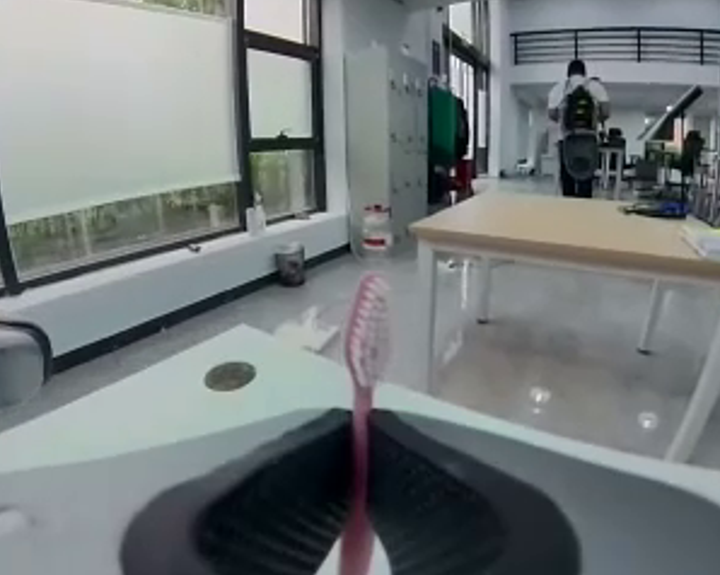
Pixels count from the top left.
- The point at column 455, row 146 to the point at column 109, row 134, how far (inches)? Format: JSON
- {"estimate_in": 140.7}
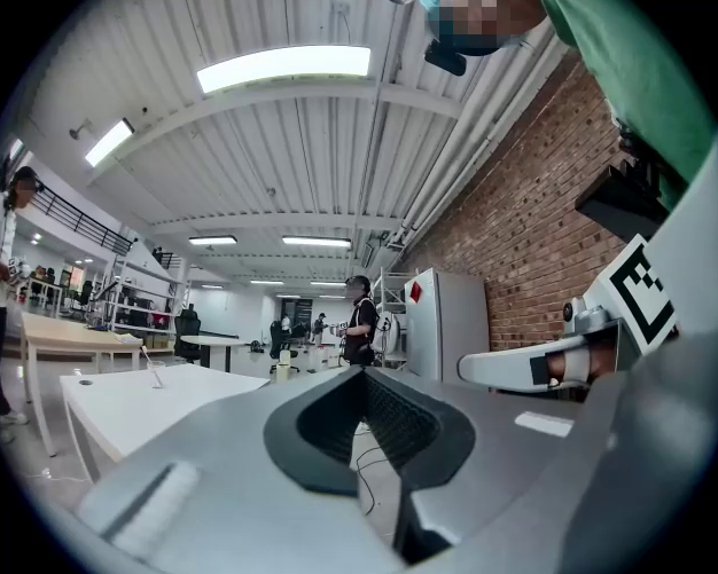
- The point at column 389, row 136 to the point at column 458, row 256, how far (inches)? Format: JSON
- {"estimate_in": 57.5}
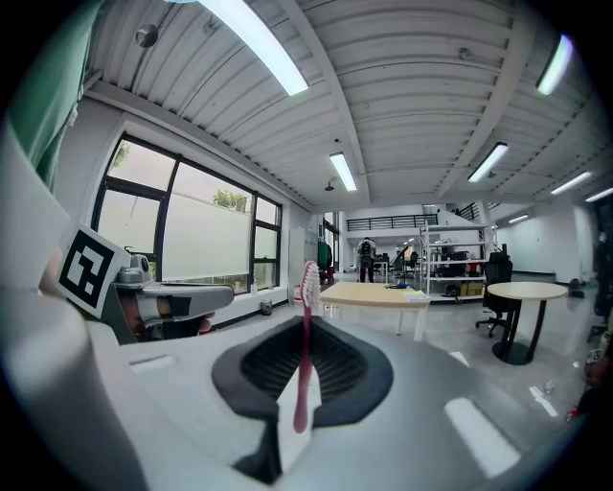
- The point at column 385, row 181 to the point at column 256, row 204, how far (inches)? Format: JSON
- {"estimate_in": 116.9}
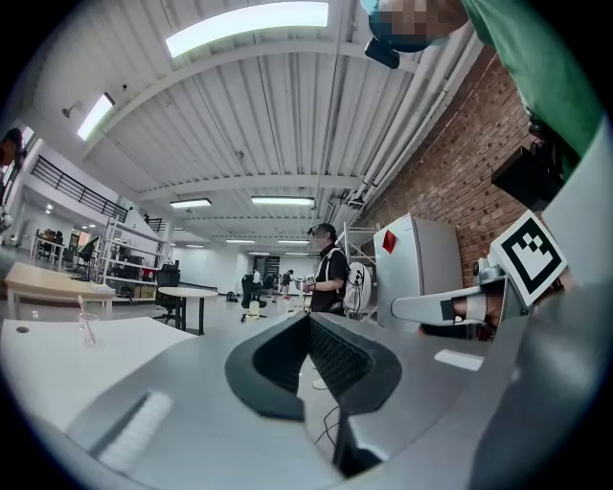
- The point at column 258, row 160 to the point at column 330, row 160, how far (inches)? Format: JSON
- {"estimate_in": 45.8}
